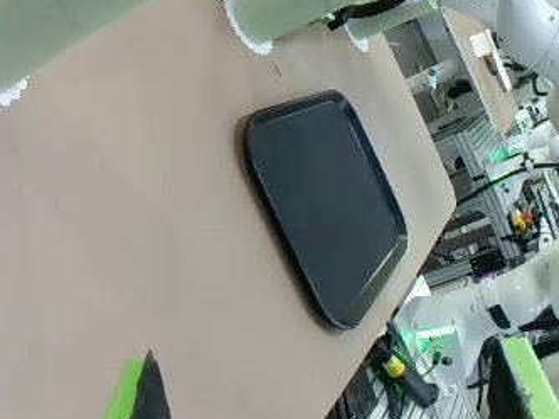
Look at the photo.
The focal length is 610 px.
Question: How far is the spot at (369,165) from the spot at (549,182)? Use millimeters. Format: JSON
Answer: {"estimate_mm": 2967}

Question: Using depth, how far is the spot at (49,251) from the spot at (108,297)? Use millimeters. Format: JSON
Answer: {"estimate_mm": 57}

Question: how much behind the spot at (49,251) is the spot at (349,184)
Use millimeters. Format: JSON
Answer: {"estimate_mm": 428}

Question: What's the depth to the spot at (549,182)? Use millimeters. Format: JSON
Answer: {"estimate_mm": 3458}

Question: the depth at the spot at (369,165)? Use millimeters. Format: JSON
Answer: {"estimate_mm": 901}

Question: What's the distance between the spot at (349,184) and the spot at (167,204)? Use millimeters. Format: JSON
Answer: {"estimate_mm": 363}

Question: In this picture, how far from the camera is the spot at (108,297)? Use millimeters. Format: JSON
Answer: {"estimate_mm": 424}

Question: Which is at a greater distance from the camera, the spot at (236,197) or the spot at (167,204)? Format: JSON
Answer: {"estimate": "spot at (236,197)"}

